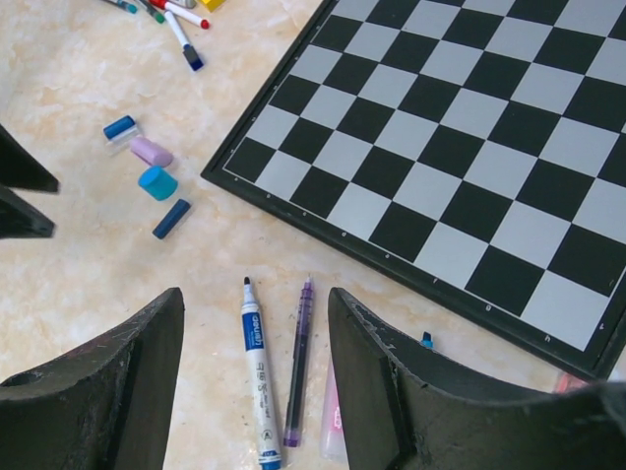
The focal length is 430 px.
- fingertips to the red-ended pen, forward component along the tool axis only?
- Looks like 40.2 centimetres.
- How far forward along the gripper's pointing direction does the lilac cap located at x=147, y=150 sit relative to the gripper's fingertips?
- Estimated 24.8 centimetres.
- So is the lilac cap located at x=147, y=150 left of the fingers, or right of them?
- Left, no doubt.
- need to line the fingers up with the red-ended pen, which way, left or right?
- left
